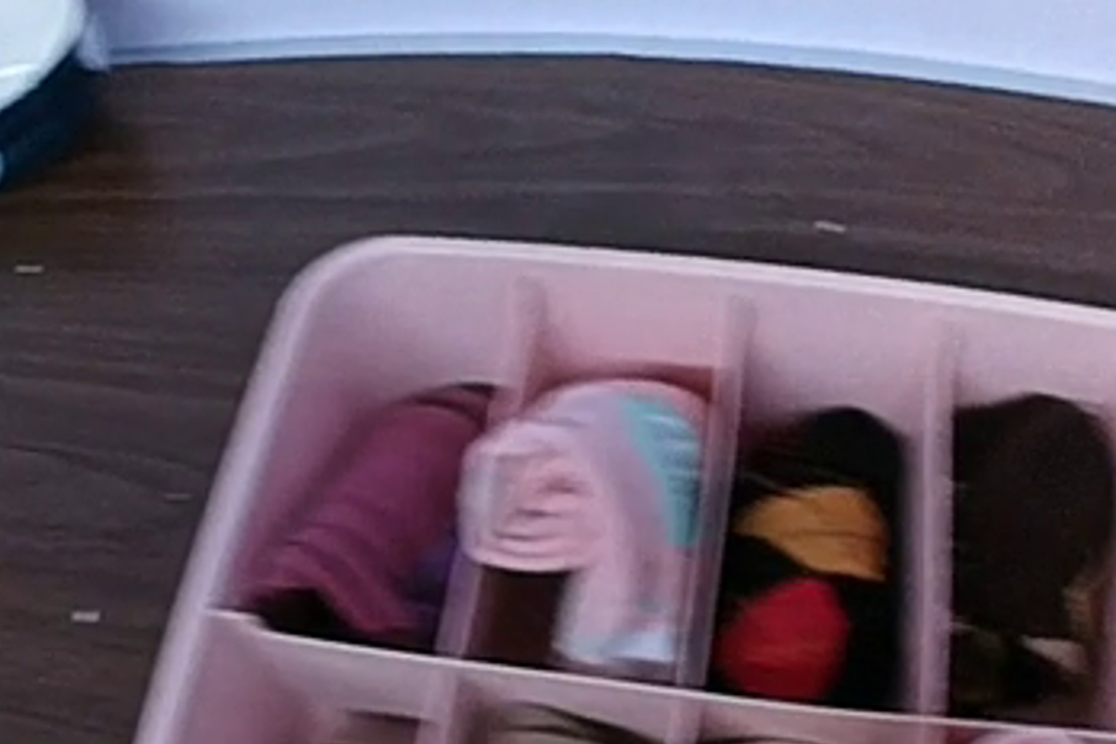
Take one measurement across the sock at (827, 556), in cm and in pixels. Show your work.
Actual span: about 4.8 cm
Endpoints: (727, 552), (897, 560)
Span in pixels = sqrt((897 - 727)^2 + (560 - 552)^2) = 170 px
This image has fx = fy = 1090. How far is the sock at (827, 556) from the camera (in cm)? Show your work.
Depth = focal length * actual span / span in pixels = 1090 * 4.8 / 170 = 30.8 cm
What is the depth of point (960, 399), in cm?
31.4
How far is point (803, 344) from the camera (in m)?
0.310
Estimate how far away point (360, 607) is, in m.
0.274
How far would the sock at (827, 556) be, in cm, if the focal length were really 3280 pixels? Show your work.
Depth = focal length * actual span / span in pixels = 3280 * 4.8 / 170 = 92.6 cm
